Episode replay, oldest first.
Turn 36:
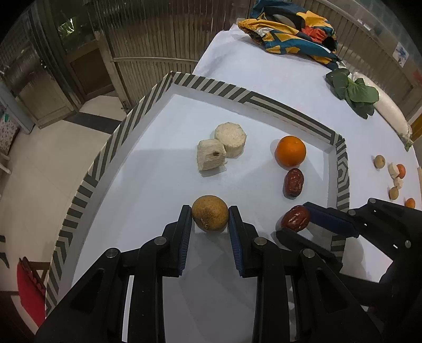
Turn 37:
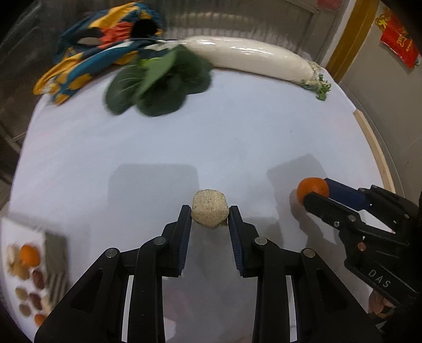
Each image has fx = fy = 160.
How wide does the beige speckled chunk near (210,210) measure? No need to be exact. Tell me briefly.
3 cm or so.
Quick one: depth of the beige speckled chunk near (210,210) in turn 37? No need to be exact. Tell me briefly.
I'd estimate 11 cm.
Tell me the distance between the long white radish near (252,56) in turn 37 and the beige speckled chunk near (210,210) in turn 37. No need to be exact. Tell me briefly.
Looks like 27 cm.
